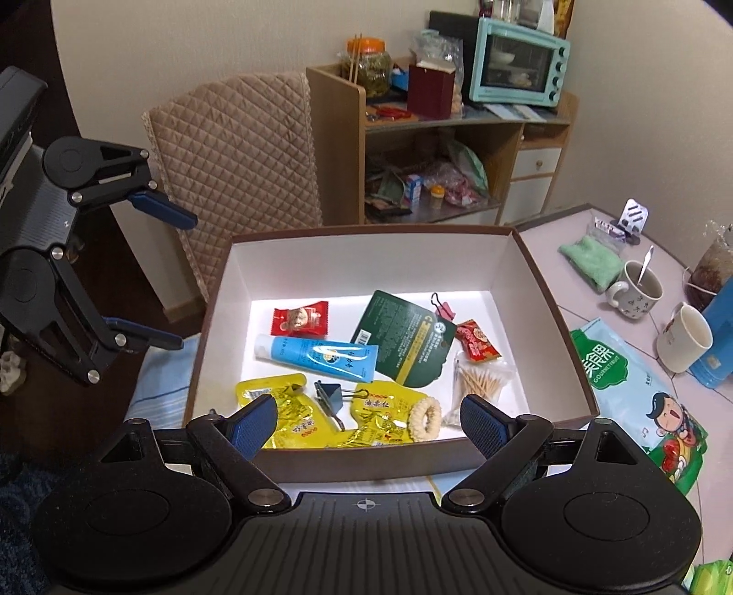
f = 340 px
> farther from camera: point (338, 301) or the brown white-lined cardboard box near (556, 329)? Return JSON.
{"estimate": "point (338, 301)"}
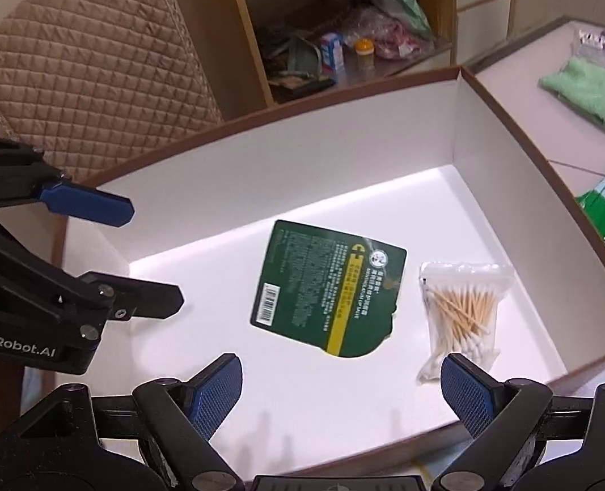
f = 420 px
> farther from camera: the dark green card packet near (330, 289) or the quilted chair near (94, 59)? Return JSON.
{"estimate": "quilted chair"}
